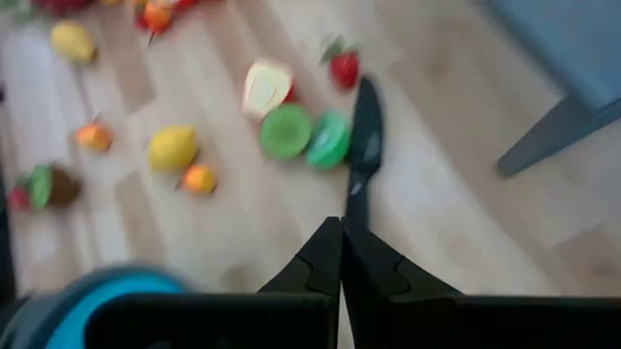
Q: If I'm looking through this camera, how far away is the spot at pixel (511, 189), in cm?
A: About 26.5cm
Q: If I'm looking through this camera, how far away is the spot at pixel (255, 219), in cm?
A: About 31.0cm
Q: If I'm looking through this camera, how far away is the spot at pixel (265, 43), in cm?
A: About 36.2cm
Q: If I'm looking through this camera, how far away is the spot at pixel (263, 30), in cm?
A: About 36.7cm
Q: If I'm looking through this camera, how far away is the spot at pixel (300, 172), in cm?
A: About 31.2cm
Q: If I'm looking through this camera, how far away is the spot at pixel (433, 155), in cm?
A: About 28.7cm
